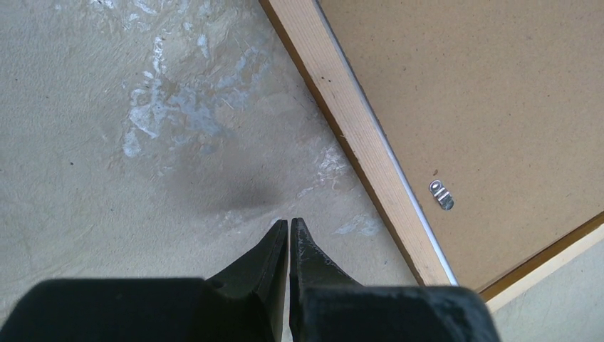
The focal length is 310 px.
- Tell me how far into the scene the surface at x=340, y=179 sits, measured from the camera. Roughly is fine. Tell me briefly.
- I'd say 17 centimeters.
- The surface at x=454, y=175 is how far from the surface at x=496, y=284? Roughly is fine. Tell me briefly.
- 10 centimeters
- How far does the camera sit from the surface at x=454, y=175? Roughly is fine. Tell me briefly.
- Roughly 18 centimeters from the viewpoint.
